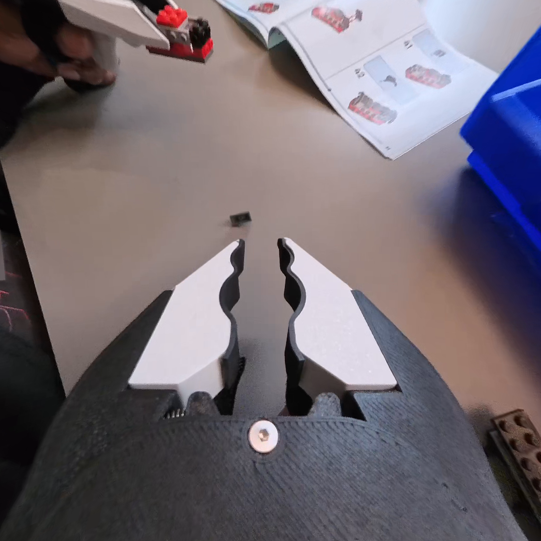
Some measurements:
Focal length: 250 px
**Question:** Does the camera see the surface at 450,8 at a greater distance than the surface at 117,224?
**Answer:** Yep

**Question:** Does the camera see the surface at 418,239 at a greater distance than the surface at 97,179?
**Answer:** Nope

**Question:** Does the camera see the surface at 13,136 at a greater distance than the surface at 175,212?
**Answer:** Yep

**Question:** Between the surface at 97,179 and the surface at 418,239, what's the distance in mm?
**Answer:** The distance is about 270 millimeters.

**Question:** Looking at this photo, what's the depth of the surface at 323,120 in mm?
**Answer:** Maybe 217 millimeters.

